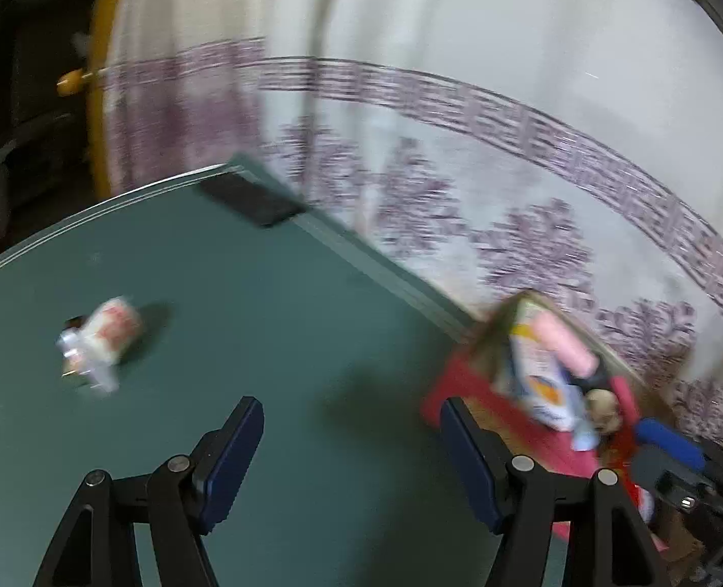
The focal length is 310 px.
Operator: Guess how far the surface at (x=356, y=325) is from the lens. (Unit: millimeters) Just the number.
Robot: 277
Operator: The surface at (x=429, y=410) vs the surface at (x=430, y=335): is the first one nearer the camera? (Y/N)
Robot: Y
Operator: What's the depth of the surface at (x=252, y=378) in this frame in millimeters? Just the number.
Robot: 214
Operator: Measure how far the surface at (x=468, y=182) and the surface at (x=490, y=482) are from each other. (Unit: millimeters) Just the number.
Robot: 268
Operator: From where this photo was taken, how far away is the surface at (x=468, y=182) in millimeters? Just the number.
Robot: 272
Operator: distance from camera to the surface at (x=182, y=382) in millimeters? Just the number.
Robot: 196
